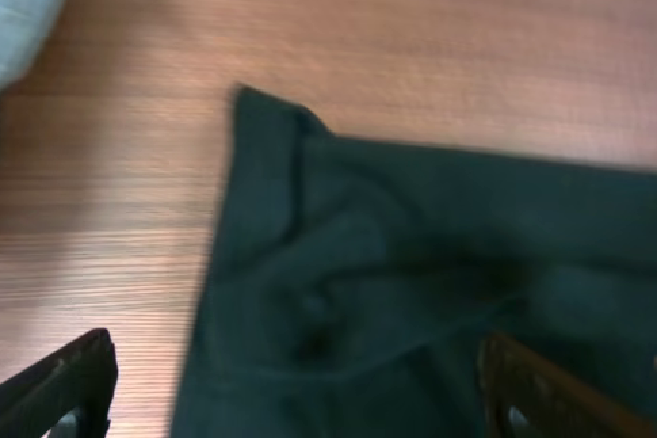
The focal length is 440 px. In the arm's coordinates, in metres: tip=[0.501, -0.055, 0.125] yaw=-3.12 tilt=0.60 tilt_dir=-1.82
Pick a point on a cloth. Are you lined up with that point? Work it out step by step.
Cloth: pixel (397, 248)
Spot straight below the gripper: (251, 290)
Gap right in the picture ≈ 0.080 m
Gap up in the picture ≈ 0.022 m
Picture right, in the arm's axes = (cos(yaw), sin(yaw)) = (cos(-3.12), sin(-3.12)) = (-1.000, -0.022)
Picture up, in the arm's axes = (-sin(yaw), cos(yaw)) = (0.022, -1.000)
Move = gap right × picture right + gap up × picture up = 0.080 × (-1.000, -0.022) + 0.022 × (0.022, -1.000) = (-0.080, -0.024) m
Goal = tip + move = (0.501, -0.055) + (-0.080, -0.024) = (0.421, -0.079) m
Distance to move = √((-0.080)² + (-0.024)²) = 0.084 m
Lined up (within 0.02 m)? 0.084 ≥ 0.02, so no
